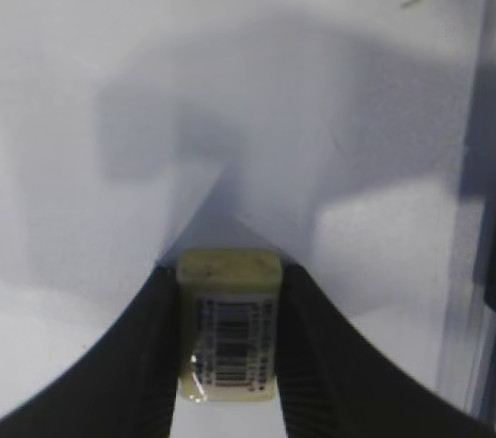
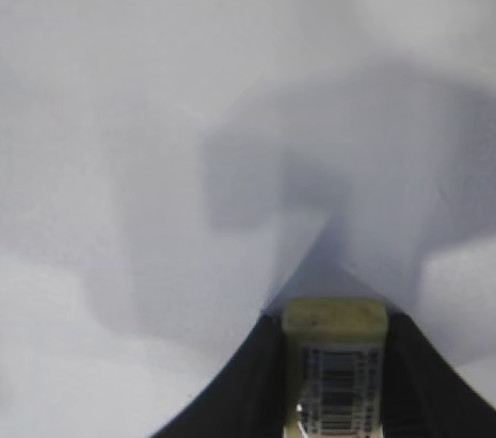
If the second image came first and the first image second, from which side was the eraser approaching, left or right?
Right.
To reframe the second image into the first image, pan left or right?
Right.
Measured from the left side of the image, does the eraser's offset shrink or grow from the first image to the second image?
Grow.
